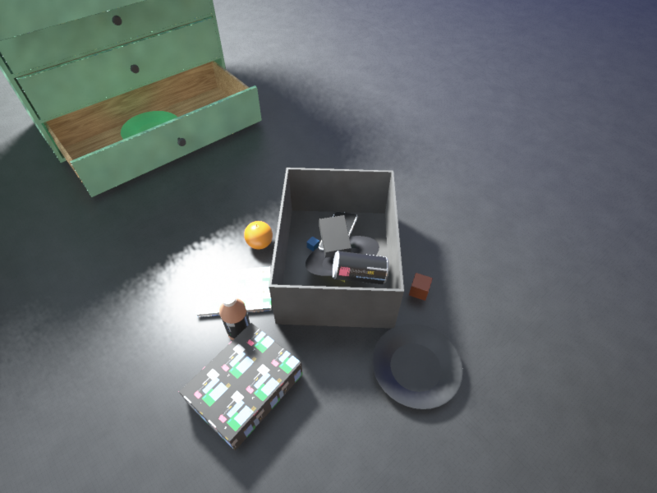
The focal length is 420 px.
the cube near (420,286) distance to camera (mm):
1093
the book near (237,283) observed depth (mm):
1133
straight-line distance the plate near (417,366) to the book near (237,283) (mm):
505
